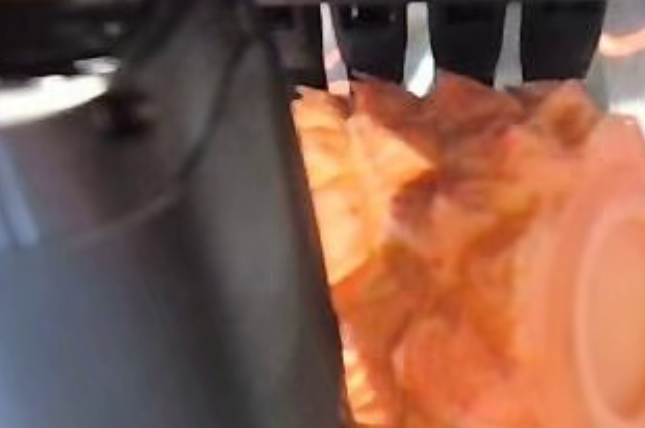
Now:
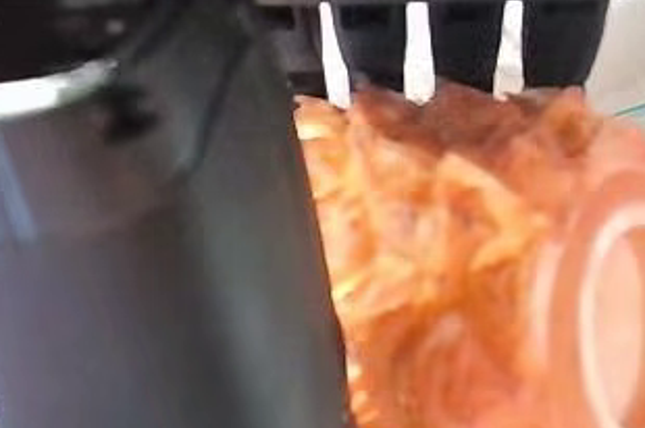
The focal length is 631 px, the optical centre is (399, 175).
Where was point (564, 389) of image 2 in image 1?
moved
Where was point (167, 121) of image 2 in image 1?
on the gripper
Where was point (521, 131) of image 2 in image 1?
moved
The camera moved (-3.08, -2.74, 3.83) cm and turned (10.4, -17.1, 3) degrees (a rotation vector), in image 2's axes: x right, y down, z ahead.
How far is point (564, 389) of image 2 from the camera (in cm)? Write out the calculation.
Same point in image 1: it moved, so can't triangulate
Estimated depth ≈ 9.0 cm
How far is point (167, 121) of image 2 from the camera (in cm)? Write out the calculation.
Same point in image 1: it moves with the camera, so can't triangulate
Estimated depth ≈ 4.7 cm
